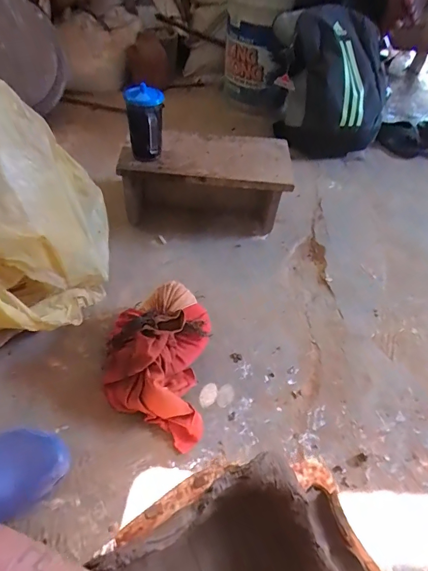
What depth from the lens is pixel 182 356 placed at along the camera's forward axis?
644 millimetres

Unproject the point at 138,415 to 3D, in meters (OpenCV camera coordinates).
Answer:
(-0.122, 0.209, 0.599)

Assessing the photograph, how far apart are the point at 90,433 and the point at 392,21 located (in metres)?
1.278

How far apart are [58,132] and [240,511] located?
3.961 feet

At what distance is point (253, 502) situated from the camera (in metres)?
0.414

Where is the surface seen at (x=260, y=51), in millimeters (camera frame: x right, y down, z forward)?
(146, -736, 1169)

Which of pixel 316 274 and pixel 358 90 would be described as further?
pixel 358 90

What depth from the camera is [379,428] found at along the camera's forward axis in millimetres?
619

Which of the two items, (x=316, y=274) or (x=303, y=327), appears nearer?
(x=303, y=327)

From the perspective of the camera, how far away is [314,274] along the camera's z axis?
2.810 feet

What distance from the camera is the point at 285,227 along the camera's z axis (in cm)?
94.2

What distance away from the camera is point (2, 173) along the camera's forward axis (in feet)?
1.701

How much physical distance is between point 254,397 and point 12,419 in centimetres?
39.7

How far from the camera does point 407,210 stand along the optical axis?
3.291 ft

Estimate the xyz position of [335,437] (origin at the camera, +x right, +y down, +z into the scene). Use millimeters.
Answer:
(199, 249, 610)

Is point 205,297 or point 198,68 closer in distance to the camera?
point 205,297

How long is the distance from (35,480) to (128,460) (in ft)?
0.417

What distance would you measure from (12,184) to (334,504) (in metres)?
0.602

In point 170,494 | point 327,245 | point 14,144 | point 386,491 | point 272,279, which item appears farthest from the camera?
point 327,245

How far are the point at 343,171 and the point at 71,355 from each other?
91.6 centimetres

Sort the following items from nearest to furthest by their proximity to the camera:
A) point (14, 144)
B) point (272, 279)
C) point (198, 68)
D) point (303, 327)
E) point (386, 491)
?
1. point (14, 144)
2. point (386, 491)
3. point (303, 327)
4. point (272, 279)
5. point (198, 68)

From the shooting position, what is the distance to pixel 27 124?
0.523 meters

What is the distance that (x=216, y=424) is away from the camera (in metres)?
0.613
